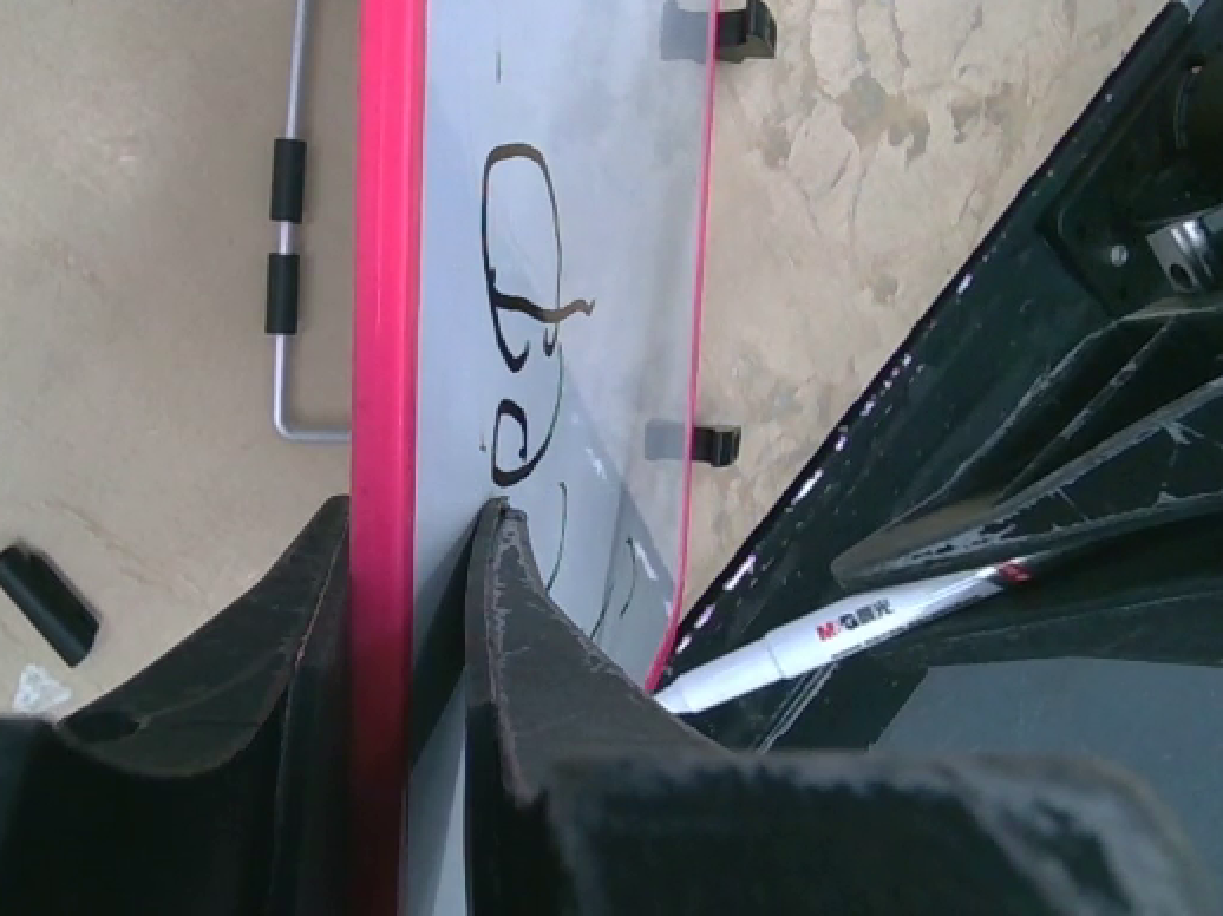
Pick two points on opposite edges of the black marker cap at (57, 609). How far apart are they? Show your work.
Physical span ≈ 4.1 cm
Endpoints: (5, 550), (90, 648)
Span in the image = √((90 - 5)² + (648 - 550)²) = 130 px
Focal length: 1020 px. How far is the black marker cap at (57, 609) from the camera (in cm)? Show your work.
Distance from the camera = focal length · physical span / span in the image = 1020 · 4.1 / 130 = 32.2 cm
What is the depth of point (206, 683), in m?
0.083
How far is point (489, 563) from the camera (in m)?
0.117
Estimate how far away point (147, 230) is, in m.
0.315
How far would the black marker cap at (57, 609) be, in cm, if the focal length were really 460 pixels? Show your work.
Distance from the camera = focal length · physical span / span in the image = 460 · 4.1 / 130 = 14.5 cm
